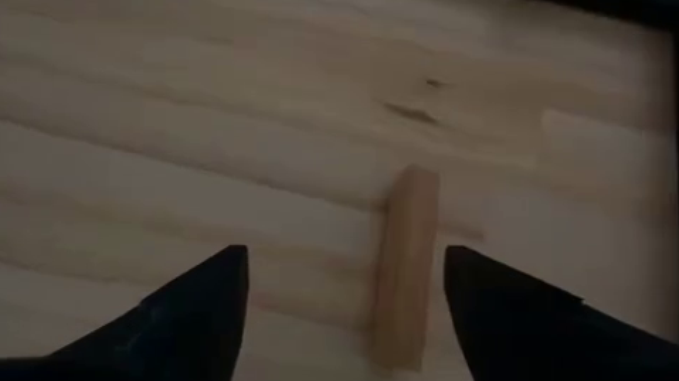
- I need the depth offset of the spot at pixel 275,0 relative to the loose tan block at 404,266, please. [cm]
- The spot at pixel 275,0 is farther by 3.1 cm.
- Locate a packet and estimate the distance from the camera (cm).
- I can't find the packet in this picture.
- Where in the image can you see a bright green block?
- I'd need a view that shows the bright green block, and this one doesn't.
